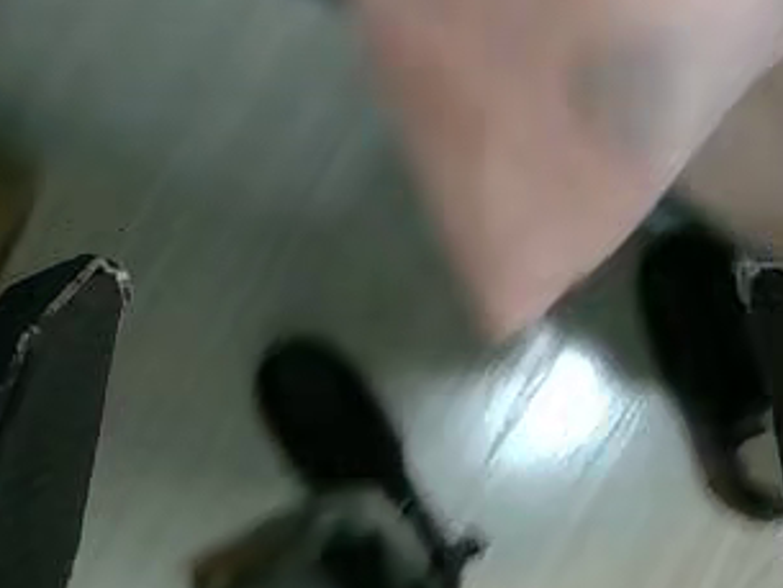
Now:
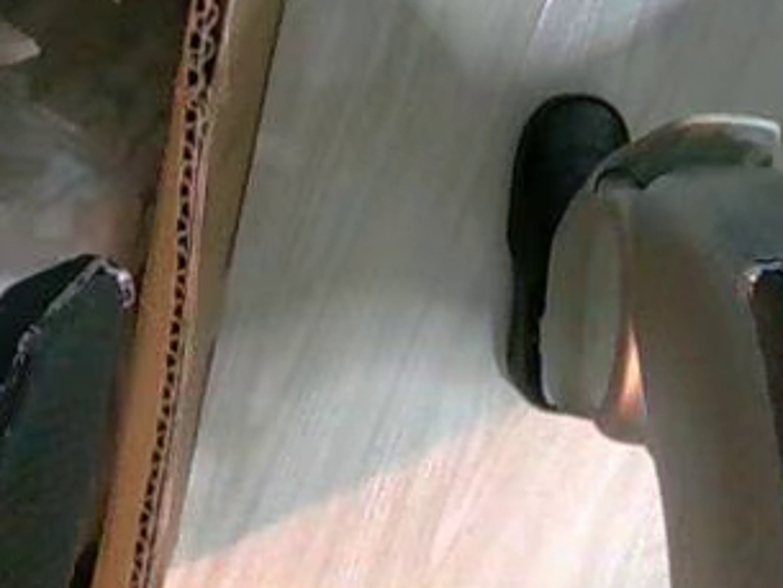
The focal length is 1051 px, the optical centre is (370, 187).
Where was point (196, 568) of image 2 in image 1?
out of view
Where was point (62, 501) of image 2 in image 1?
on the gripper
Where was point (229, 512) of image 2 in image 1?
out of view
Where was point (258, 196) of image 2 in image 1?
out of view
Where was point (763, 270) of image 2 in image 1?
on the gripper
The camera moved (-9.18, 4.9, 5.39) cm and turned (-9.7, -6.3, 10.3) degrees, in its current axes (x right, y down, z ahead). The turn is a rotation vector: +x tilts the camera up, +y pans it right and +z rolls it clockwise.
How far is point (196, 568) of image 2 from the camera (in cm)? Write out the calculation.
In image 1: out of view, so can't triangulate
Estimated depth ≈ 66.5 cm
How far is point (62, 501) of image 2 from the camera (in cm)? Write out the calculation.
In image 1: it moves with the camera, so can't triangulate
Estimated depth ≈ 9.0 cm
